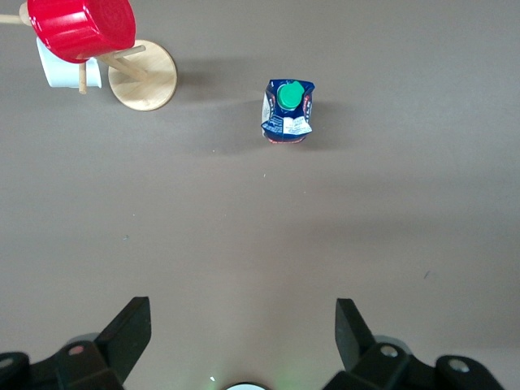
[request] What distance separates the red ribbed cup at (81, 26) from the camera, in centimeters? Return JSON.
[reply] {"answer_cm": 29.0}
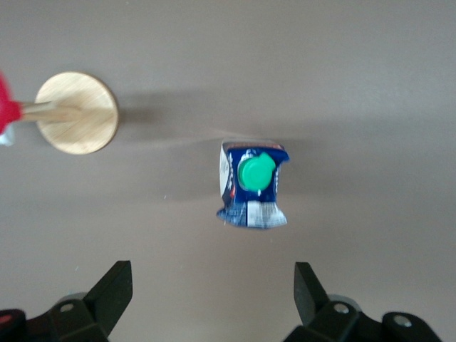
[request] What distance separates the wooden stand at (77, 112) from the camera, in centimeters? Return JSON.
[reply] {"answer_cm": 40.9}
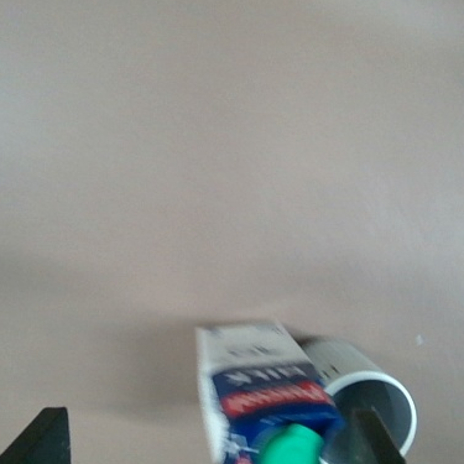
[request] What distance separates the milk at (272, 451) from the camera, in centimeters? Return JSON.
[reply] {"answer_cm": 24.0}
